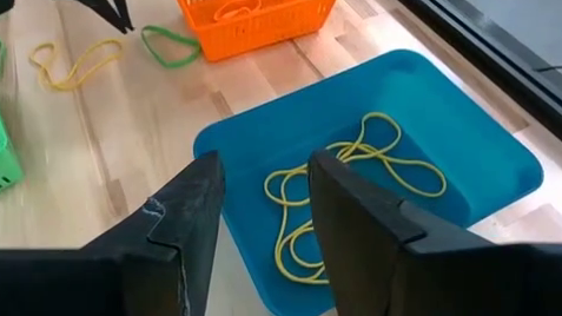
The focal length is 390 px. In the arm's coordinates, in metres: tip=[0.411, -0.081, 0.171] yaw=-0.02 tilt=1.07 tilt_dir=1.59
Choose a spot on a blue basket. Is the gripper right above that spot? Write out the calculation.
Blue basket: at (473, 131)
Where the gripper would land: (270, 306)
Error right in the image ≈ 0.143 m
Error up in the image ≈ 0.097 m
Image right, in the arm's axes = (cos(yaw), sin(yaw)) = (cos(-0.02), sin(-0.02)) = (1.000, -0.020)
Image up, in the arm's axes = (-sin(yaw), cos(yaw)) = (0.020, 1.000)
Move = error right × image right + error up × image up = 0.143 × (1.000, -0.020) + 0.097 × (0.020, 1.000) = (0.145, 0.094) m
New position = tip + move = (0.411, -0.081) + (0.145, 0.094) = (0.556, 0.013) m
Distance to move = √(0.145² + 0.094²) = 0.173 m
Lined up (within 0.02 m)? 0.173 ≥ 0.02, so no
